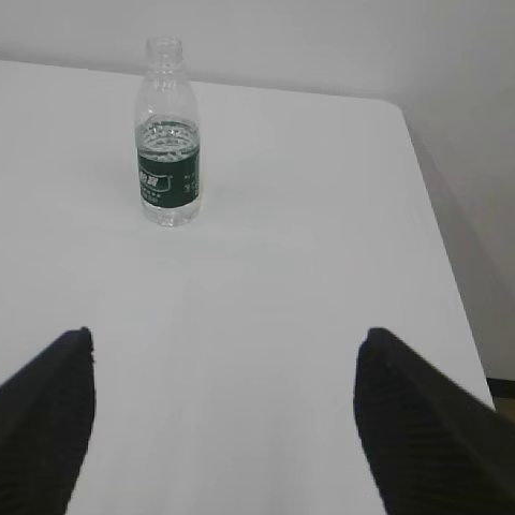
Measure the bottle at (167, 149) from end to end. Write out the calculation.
True span: about 17.4 cm
Endpoints: (165, 37), (169, 225)
Apparent span = sqrt((169 - 165)^2 + (225 - 37)^2) = 188 px
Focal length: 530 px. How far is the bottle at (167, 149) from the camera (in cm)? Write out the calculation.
Distance from the camera = focal length * true span / apparent span = 530 * 17.4 / 188 = 49.1 cm
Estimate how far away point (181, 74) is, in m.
0.448
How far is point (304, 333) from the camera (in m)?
0.444
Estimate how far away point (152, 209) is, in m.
0.509
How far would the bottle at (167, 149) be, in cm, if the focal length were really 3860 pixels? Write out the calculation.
Distance from the camera = focal length * true span / apparent span = 3860 * 17.4 / 188 = 357.3 cm
